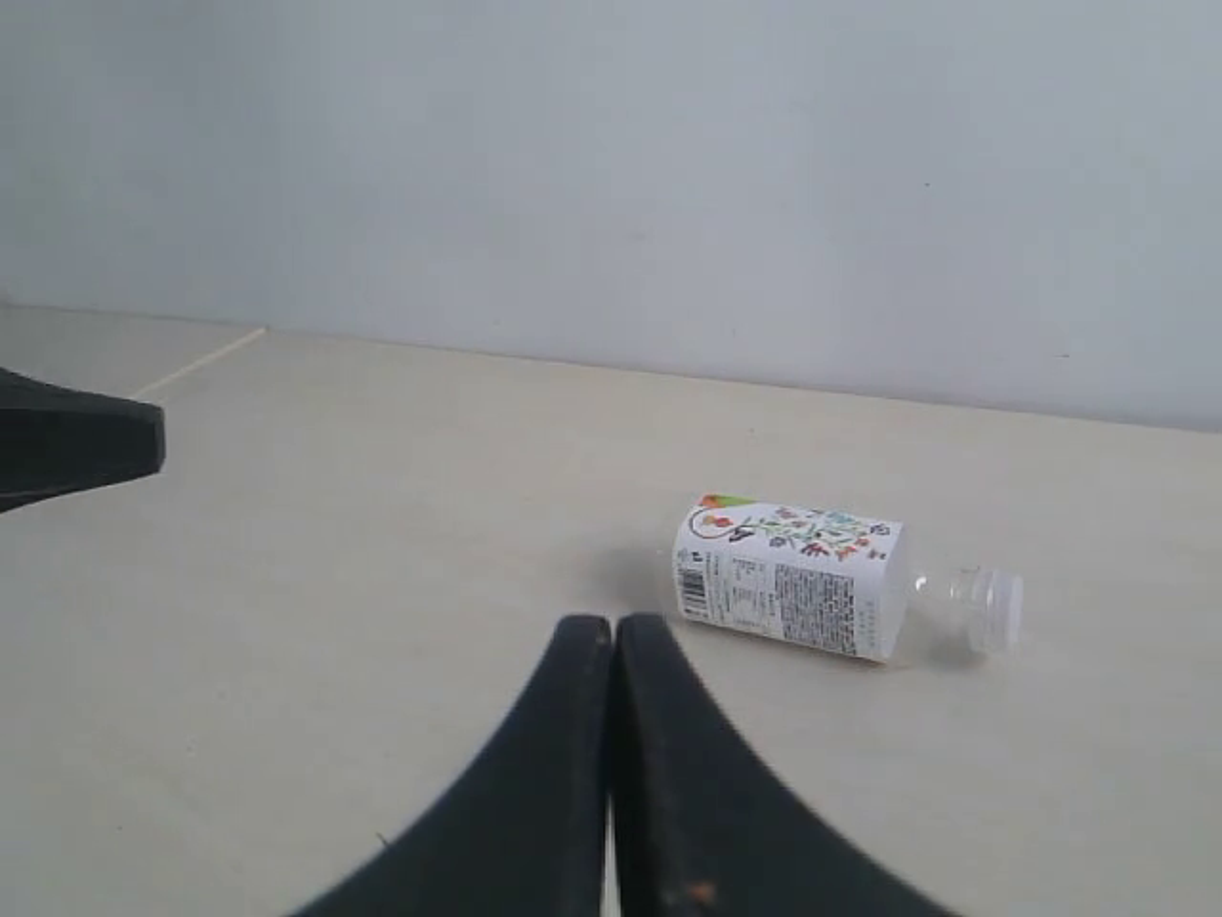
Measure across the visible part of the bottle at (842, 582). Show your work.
Physical size ≈ 17.1 cm
Edges: (675, 549), (1021, 618)
Size in pixels = sqrt((1021 - 675)^2 + (618 - 549)^2) = 353 px
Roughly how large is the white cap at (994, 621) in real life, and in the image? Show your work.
Physical size ≈ 3.9 cm
Edges: (989, 652), (1003, 571)
Size in pixels = sqrt((1003 - 989)^2 + (652 - 571)^2) = 82 px
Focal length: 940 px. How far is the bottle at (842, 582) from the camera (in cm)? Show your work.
Distance from the camera = focal length * physical size / size in pixels = 940 * 17.1 / 353 = 45.5 cm
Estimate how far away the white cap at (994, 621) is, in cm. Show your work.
Distance from the camera = focal length * physical size / size in pixels = 940 * 3.9 / 82 = 44.7 cm
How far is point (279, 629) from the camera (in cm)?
58.6
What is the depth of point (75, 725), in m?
0.537
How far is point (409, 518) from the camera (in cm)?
67.6
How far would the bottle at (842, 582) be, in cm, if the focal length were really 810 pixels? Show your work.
Distance from the camera = focal length * physical size / size in pixels = 810 * 17.1 / 353 = 39.2 cm
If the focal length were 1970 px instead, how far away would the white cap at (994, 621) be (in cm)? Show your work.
Distance from the camera = focal length * physical size / size in pixels = 1970 * 3.9 / 82 = 93.7 cm
